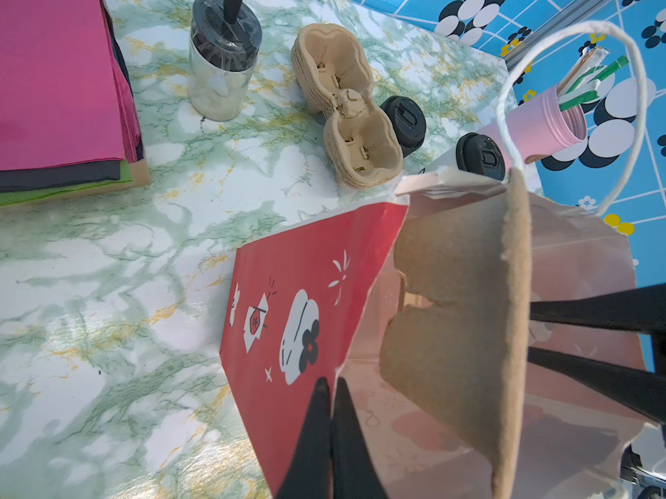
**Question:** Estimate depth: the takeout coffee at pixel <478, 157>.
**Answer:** Roughly 38.1 cm.

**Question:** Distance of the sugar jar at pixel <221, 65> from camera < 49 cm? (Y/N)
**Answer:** Y

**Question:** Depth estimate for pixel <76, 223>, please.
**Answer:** Pixel <76, 223> sits about 26.0 cm away.

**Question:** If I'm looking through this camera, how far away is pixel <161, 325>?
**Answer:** 28.1 cm.

